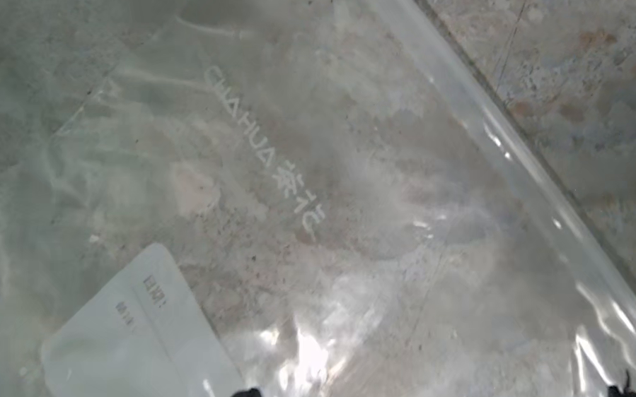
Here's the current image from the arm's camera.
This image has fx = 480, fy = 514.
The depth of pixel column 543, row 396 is 0.150 meters.
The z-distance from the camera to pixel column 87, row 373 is 0.232 meters.
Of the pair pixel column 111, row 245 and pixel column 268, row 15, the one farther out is pixel column 111, row 245.
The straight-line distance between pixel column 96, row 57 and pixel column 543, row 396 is 0.215 meters.
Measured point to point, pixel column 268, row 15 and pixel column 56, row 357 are 0.160 meters apart.
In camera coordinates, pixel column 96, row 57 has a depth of 0.225 meters.
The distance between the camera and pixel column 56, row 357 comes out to 0.239 meters.
